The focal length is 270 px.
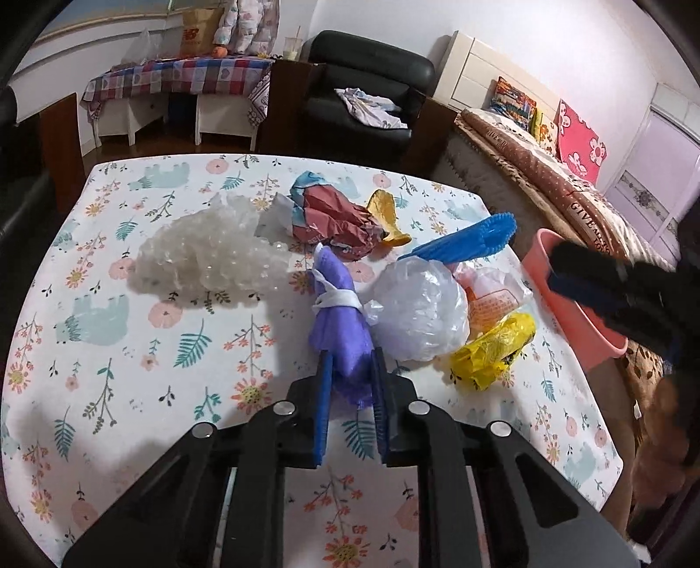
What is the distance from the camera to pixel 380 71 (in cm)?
124.9

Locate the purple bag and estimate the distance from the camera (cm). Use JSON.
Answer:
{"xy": [337, 315], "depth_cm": 13.5}

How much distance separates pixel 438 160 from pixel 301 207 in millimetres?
1302

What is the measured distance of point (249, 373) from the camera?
132mm

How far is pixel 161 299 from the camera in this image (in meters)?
0.140

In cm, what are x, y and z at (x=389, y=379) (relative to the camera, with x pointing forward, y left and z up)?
(9.7, -1.5, -3.4)

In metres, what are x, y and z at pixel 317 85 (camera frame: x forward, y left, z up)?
(1.163, 0.183, 1.112)

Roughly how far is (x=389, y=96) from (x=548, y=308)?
158.0cm

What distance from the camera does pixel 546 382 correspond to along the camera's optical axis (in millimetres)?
184

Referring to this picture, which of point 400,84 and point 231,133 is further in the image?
point 400,84

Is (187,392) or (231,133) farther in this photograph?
(231,133)

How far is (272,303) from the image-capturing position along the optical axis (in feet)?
0.543

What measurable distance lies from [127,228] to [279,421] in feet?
0.678

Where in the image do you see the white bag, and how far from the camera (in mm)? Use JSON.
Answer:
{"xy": [420, 310], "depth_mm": 140}

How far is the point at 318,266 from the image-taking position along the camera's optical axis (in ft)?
0.501

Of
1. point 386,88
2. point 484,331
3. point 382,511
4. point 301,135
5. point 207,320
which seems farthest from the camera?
point 386,88

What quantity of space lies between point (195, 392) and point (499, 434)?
136 mm

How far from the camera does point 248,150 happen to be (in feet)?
4.083

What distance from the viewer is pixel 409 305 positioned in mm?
140
